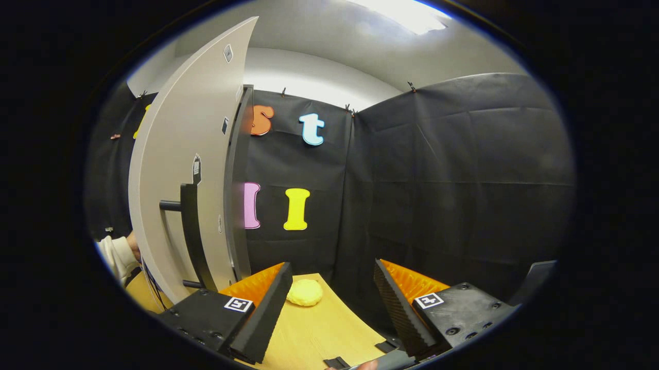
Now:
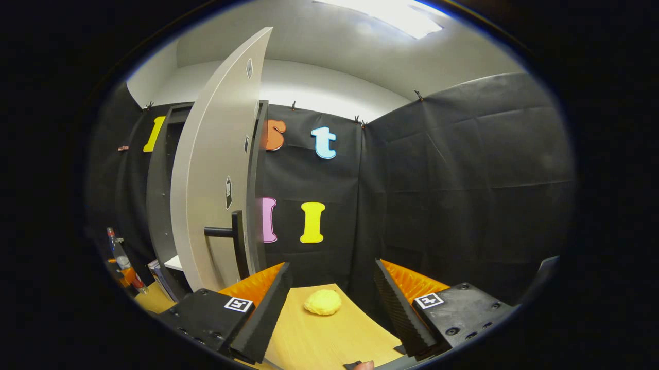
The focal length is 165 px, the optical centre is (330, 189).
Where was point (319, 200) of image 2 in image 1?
[305, 187]
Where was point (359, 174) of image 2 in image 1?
[346, 162]
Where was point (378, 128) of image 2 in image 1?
[368, 117]
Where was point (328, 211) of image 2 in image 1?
[312, 198]
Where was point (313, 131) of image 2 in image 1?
[301, 118]
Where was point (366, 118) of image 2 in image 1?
[357, 107]
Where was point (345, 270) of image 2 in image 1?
[329, 260]
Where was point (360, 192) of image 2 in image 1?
[346, 181]
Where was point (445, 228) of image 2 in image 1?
[431, 221]
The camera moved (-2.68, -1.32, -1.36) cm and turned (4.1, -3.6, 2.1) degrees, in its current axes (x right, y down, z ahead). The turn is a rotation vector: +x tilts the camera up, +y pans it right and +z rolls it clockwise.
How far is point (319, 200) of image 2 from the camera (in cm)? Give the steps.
Same point in image 1: (305, 187)
Lens distortion: small
Corrected for the turn = (305, 187) rotated by (-4.1, 3.6, -2.1) degrees = (316, 200)
Disparity in x = 316 - 319 = -3 px, too small to triangulate
Estimated depth ≈ 97.3 cm
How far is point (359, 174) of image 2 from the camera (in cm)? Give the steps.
Same point in image 1: (346, 162)
Lens distortion: small
Corrected for the turn = (346, 162) rotated by (-4.1, 3.6, -2.1) degrees = (356, 173)
Disparity in x = 356 - 359 = -3 px, too small to triangulate
Estimated depth ≈ 107.6 cm
